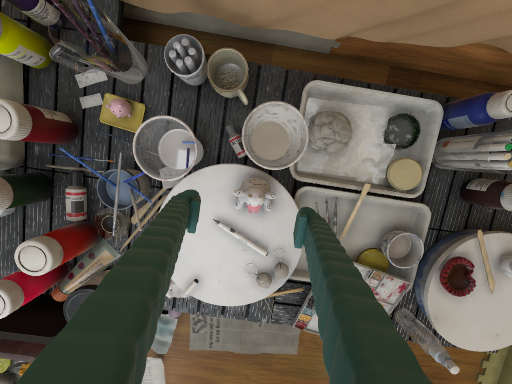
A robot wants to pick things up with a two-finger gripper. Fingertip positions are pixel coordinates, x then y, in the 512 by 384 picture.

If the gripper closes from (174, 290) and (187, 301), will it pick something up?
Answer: No

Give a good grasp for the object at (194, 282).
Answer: [[185, 279], [198, 290]]

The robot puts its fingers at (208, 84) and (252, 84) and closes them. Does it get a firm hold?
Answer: No

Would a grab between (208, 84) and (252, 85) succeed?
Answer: No

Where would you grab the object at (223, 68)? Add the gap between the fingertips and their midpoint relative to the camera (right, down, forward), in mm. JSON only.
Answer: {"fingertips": [[210, 90], [252, 75]], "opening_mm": 85, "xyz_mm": [-47, -208, 457]}

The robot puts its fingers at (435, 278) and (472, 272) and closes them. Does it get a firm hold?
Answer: Yes

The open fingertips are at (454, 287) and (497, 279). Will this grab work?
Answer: No

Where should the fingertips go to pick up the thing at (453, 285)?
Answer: [[442, 292], [468, 255]]

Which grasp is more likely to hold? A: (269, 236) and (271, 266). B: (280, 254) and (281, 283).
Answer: B

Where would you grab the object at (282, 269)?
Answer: [[269, 264], [291, 275]]

